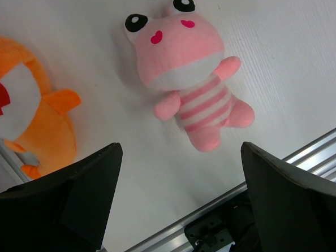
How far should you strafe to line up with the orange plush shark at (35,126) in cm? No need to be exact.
Left by 17 centimeters

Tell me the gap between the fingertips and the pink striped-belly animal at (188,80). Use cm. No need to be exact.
13 centimeters

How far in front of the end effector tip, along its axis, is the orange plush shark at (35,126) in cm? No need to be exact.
7 centimeters

